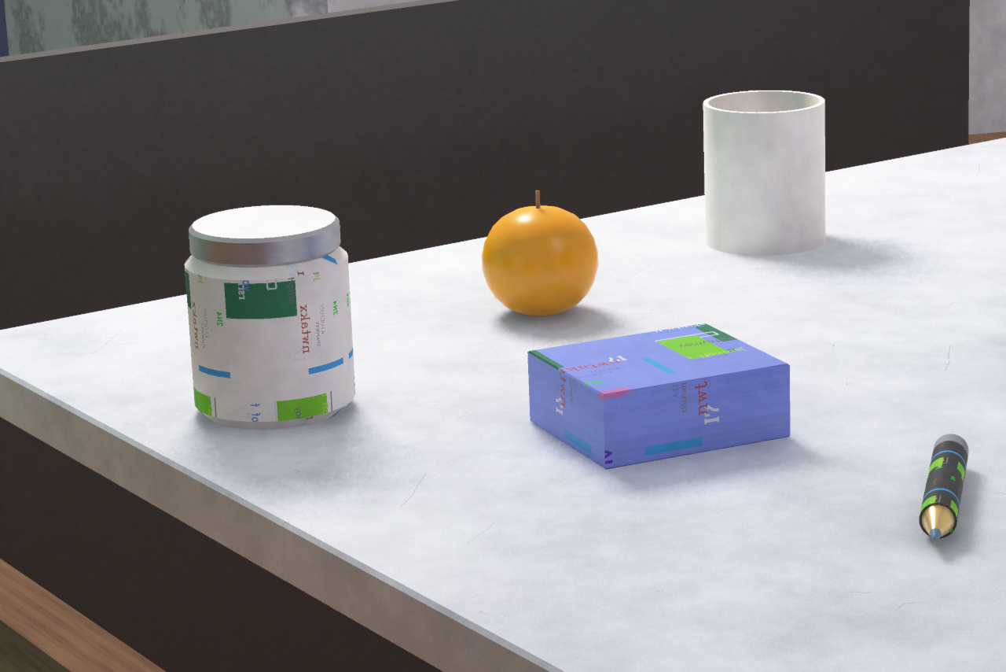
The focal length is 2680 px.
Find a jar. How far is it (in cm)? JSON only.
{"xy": [269, 317], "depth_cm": 133.4}
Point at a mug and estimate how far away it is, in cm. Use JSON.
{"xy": [765, 172], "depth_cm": 164.7}
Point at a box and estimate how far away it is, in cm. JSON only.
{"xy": [659, 395], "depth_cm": 127.5}
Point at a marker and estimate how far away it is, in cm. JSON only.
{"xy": [944, 486], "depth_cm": 118.2}
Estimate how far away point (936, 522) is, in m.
1.15
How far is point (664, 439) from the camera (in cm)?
128.2
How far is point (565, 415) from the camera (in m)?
1.31
